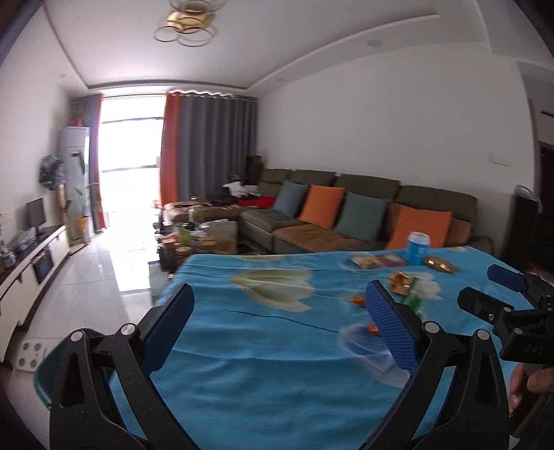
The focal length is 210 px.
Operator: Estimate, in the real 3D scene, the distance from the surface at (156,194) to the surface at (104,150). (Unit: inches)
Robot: ~52.7 inches
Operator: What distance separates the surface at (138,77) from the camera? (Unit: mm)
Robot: ~2066 millimeters
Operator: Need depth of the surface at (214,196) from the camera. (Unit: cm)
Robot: ~293.4 centimeters
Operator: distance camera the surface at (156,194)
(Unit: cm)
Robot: ~337.7 centimeters
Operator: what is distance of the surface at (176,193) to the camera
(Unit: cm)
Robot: ~340.8 centimeters
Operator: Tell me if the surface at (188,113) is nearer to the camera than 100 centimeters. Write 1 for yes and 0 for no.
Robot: 0
